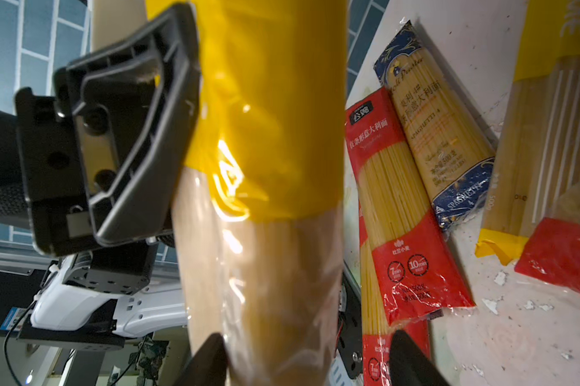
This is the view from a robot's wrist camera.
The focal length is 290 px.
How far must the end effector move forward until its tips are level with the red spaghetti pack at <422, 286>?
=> 15.6 cm.
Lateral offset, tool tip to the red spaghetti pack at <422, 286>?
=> Right: 12.5 cm.
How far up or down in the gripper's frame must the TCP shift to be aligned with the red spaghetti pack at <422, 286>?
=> Down: 13.5 cm.
